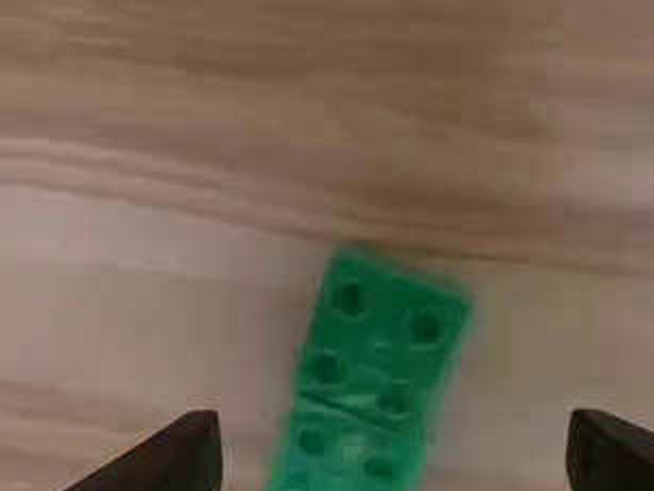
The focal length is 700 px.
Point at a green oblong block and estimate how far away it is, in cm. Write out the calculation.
Location: (367, 404)
Edge pixels: (295, 381), (434, 426)
Apparent size = √((434 - 295)² + (426 - 381)²) = 146 px
True size ≈ 3.1 cm
Depth = focal length · true size / apparent size = 700 · 3.1 / 146 = 14.9 cm
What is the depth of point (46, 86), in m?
0.166
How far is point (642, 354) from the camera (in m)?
0.155
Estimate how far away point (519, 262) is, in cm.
15.6
